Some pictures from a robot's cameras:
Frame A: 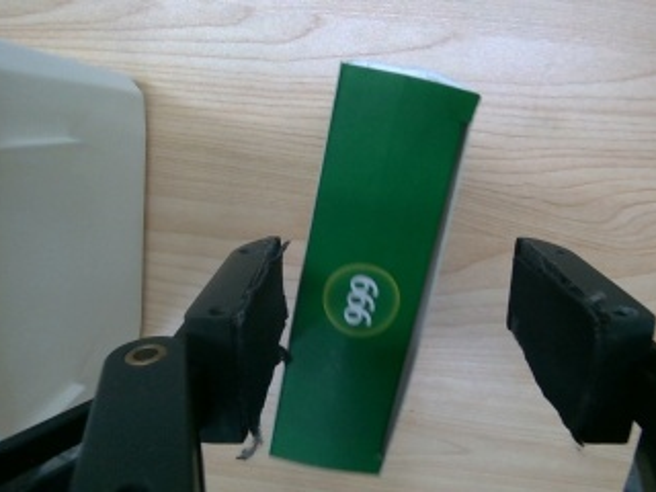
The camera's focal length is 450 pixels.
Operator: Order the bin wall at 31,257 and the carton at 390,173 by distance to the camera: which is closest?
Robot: the carton
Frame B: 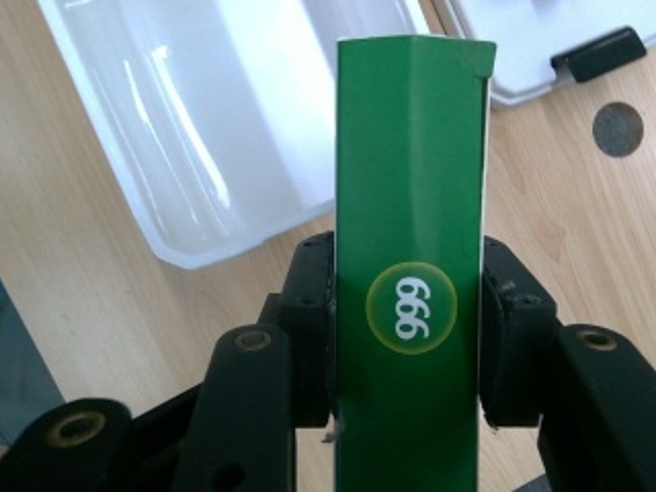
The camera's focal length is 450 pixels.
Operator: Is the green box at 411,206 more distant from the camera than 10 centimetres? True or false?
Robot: false
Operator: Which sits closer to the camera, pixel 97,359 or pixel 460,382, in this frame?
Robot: pixel 460,382
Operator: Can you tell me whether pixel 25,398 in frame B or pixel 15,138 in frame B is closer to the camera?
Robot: pixel 15,138 in frame B
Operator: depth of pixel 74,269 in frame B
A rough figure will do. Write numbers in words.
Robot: thirty-six centimetres
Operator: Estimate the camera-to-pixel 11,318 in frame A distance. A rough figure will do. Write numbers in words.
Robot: sixteen centimetres
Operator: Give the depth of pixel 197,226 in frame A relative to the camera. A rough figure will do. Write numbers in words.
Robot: twenty-four centimetres
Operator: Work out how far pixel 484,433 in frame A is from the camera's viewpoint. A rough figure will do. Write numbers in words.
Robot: twenty-six centimetres
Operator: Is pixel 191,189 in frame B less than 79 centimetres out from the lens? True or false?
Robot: true
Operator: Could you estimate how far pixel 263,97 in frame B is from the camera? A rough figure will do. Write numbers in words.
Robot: thirty-six centimetres
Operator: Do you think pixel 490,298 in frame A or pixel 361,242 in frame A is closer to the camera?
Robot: pixel 361,242 in frame A
